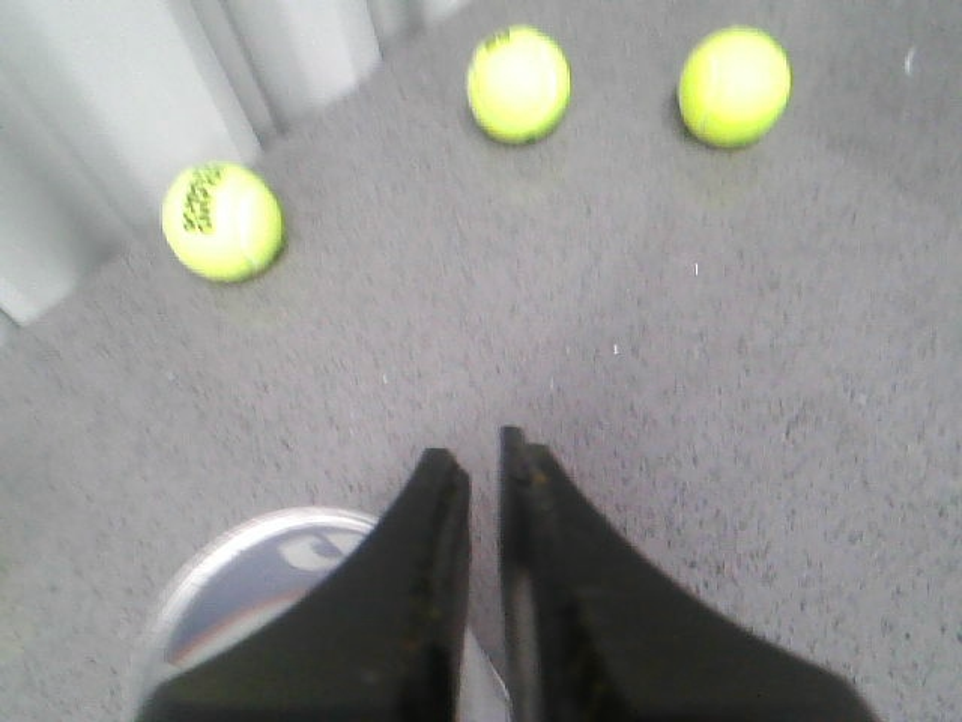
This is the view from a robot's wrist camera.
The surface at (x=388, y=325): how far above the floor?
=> roughly 0 cm
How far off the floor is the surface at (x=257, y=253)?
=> roughly 4 cm
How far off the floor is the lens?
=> roughly 38 cm
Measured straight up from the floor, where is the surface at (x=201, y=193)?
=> roughly 6 cm
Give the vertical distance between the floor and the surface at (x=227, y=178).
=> roughly 6 cm
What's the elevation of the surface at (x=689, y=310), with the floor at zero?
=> roughly 0 cm
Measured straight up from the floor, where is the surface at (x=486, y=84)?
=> roughly 5 cm
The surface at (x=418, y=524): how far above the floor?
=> roughly 29 cm
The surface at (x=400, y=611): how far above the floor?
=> roughly 31 cm
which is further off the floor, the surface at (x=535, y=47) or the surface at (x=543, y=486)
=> the surface at (x=543, y=486)
